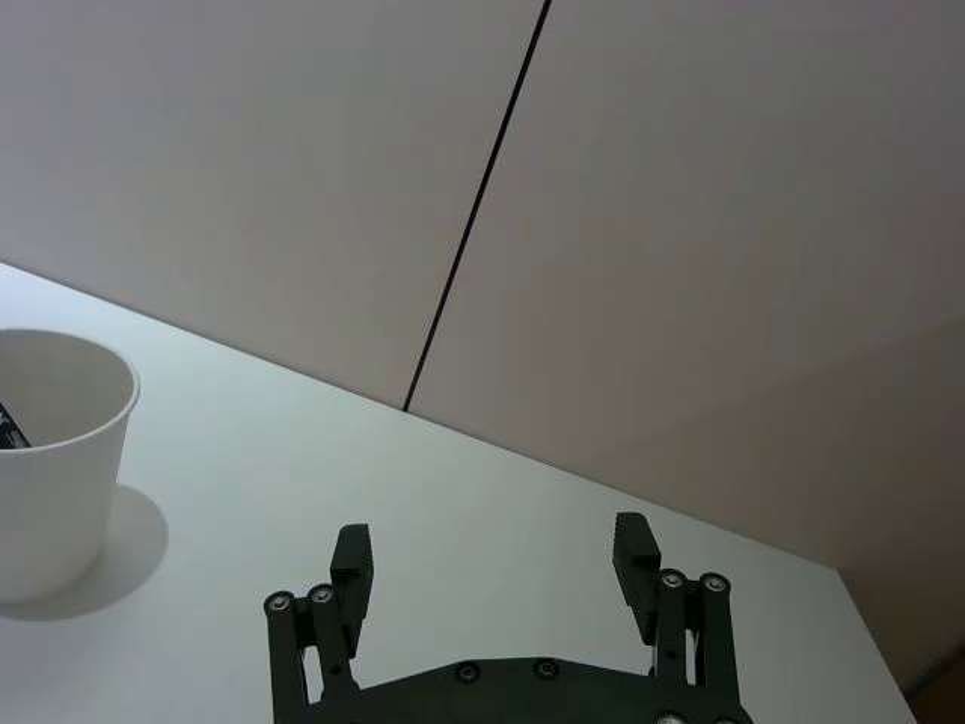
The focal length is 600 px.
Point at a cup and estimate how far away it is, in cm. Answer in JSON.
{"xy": [53, 454], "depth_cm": 23.9}
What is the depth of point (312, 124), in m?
0.42
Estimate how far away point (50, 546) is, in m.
0.27
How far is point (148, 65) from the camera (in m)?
0.42
